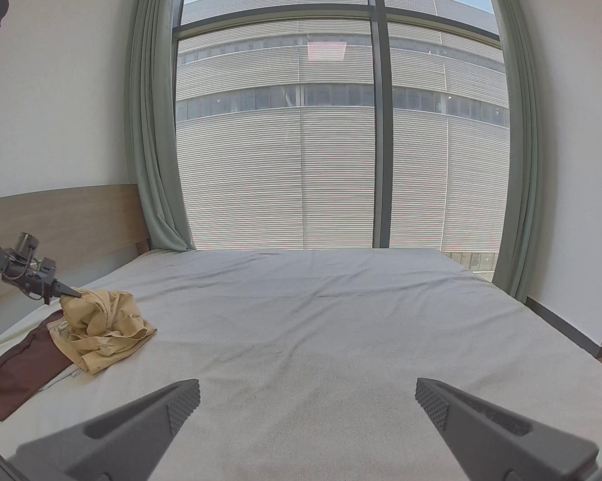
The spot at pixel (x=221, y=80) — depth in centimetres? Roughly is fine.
139 cm.
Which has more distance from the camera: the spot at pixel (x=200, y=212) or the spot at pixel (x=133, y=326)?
The spot at pixel (x=200, y=212).
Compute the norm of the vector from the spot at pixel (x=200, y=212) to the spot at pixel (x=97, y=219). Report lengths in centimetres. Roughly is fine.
65 cm.
